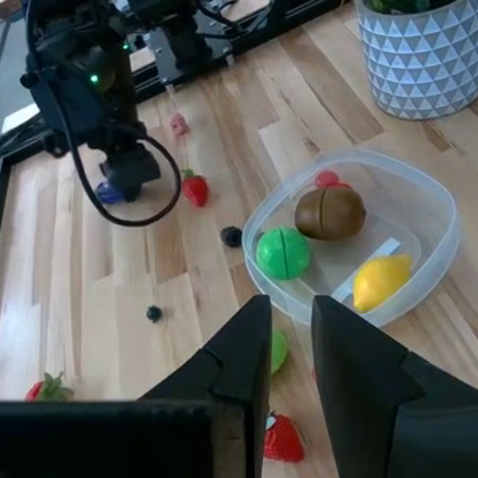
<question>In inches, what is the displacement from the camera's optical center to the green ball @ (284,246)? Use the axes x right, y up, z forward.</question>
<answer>(0.9, -0.1, 14.7)</answer>
